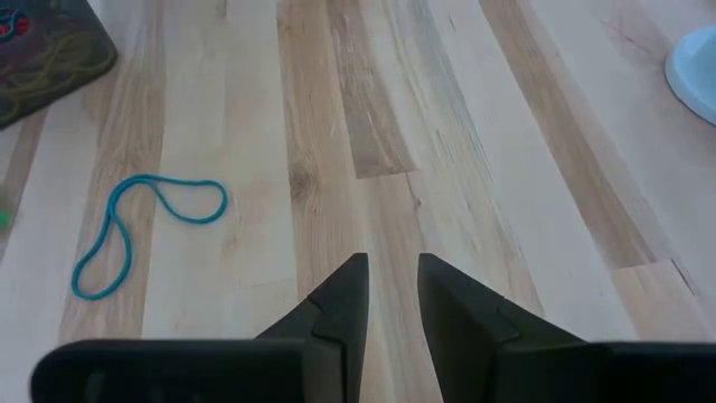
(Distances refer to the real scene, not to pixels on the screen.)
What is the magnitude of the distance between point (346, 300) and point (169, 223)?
0.19 metres

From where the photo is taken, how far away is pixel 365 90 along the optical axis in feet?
0.89

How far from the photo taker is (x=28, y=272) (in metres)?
0.21

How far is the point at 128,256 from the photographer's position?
21.7 centimetres

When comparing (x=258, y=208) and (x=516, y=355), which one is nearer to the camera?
(x=516, y=355)

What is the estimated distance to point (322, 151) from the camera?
248 millimetres

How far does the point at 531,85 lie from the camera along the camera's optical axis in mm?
269

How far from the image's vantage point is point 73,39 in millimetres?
255

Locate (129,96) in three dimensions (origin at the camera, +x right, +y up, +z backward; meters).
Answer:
(-0.178, 0.082, -0.277)

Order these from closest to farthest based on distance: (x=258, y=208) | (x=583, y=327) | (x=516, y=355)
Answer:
(x=516, y=355) → (x=583, y=327) → (x=258, y=208)

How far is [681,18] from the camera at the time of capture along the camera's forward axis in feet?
0.97

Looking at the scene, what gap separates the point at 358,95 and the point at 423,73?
2.14 inches

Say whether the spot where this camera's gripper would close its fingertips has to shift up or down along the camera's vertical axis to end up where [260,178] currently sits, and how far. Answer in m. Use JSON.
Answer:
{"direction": "up", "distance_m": 0.035}

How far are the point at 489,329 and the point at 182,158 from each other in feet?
0.80

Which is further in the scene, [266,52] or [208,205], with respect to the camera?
[266,52]

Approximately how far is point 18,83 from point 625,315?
0.41 m

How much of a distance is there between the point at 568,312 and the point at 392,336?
0.10 m

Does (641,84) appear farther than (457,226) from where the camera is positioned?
Yes

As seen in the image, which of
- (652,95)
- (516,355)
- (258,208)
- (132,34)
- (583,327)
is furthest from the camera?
(132,34)

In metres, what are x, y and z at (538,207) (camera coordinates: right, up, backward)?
(0.110, -0.003, -0.223)

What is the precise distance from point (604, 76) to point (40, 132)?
42.1 centimetres

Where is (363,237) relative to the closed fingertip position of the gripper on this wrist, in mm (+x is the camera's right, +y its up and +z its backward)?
(-9, -2, -109)

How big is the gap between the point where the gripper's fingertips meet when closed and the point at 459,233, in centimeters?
11.9

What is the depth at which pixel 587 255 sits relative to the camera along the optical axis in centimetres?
20.8

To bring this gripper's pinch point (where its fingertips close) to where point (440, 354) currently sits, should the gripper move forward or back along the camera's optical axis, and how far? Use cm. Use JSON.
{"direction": "back", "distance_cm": 2.4}

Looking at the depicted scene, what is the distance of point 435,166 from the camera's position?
23.9cm

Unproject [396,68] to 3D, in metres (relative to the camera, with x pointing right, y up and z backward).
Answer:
(0.028, 0.105, -0.281)
